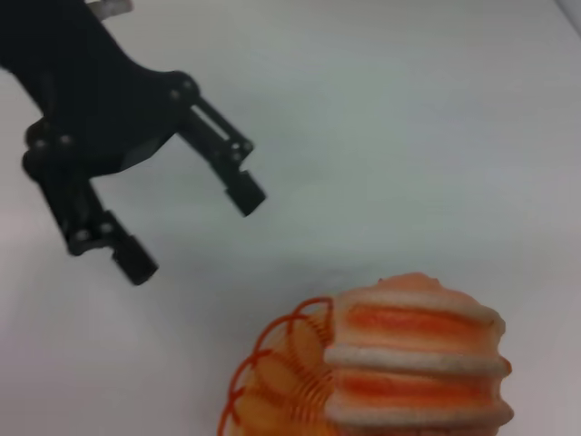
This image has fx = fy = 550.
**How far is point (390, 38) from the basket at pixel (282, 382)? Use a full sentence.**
Measured in 3D, the distance from point (390, 38) to the basket at pixel (282, 382) is 0.354 meters.

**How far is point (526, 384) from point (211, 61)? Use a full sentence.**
Measured in 3D, the distance from point (526, 384) to point (211, 61) is 0.371 meters.

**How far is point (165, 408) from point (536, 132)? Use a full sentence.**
Measured in 3D, the distance from point (165, 408) to point (536, 132) is 0.362 meters.

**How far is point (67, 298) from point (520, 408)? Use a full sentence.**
Measured in 3D, the distance from point (67, 298) to point (520, 408) is 0.297 meters.

